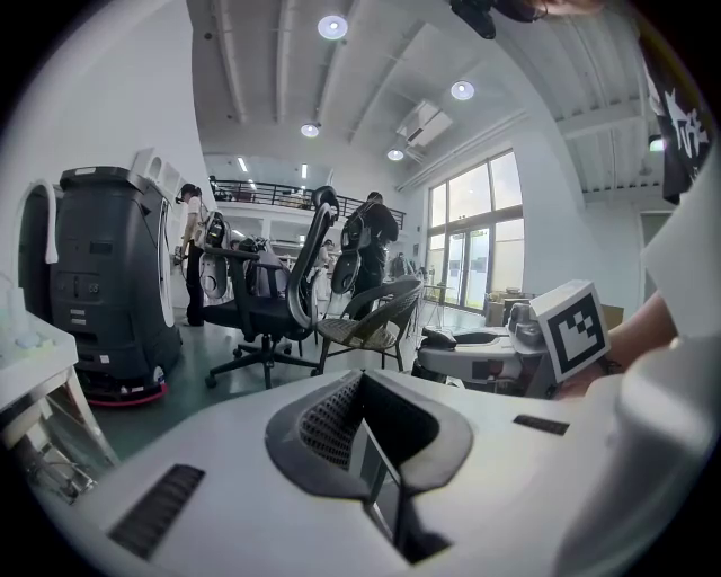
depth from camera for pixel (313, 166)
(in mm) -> 5381 millimetres
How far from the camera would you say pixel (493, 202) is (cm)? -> 355.3 centimetres
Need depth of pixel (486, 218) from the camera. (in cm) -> 380.8 centimetres
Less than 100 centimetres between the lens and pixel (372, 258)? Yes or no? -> no
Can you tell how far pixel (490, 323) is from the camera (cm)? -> 278.9 centimetres
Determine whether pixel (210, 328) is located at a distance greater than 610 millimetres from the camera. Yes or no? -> yes
